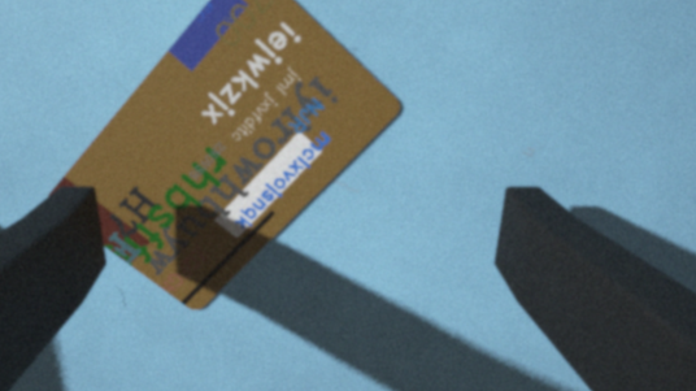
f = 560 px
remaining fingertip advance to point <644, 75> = 2cm.
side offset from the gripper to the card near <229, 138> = Left 2cm.
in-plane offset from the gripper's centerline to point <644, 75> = Right 9cm, up 3cm.
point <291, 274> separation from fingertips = 3cm.
